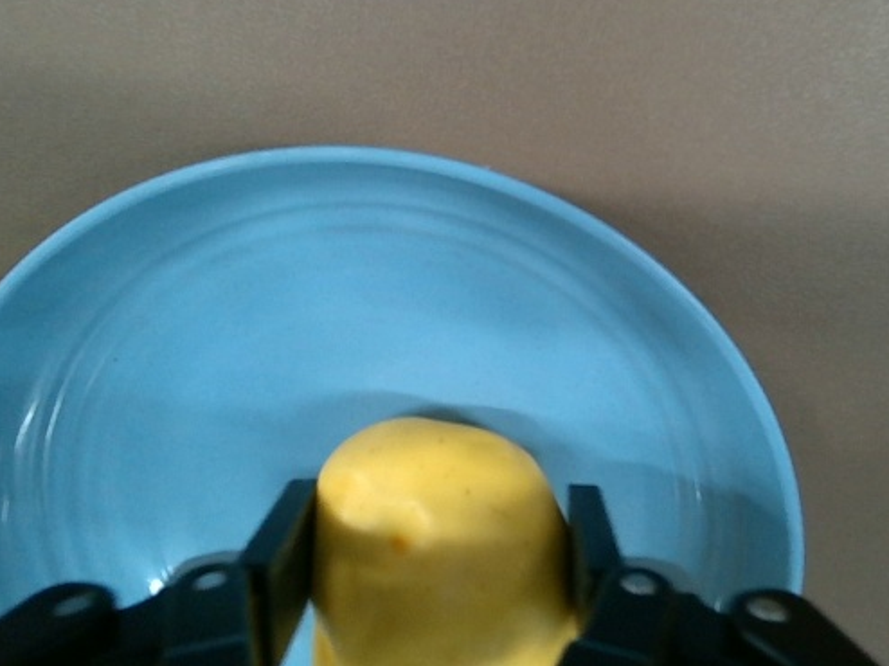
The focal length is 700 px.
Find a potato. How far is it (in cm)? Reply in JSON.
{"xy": [436, 540], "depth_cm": 13.4}
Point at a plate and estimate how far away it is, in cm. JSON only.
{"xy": [366, 283], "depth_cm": 15.7}
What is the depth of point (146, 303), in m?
0.16
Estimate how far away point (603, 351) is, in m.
0.16
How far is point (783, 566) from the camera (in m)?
0.15
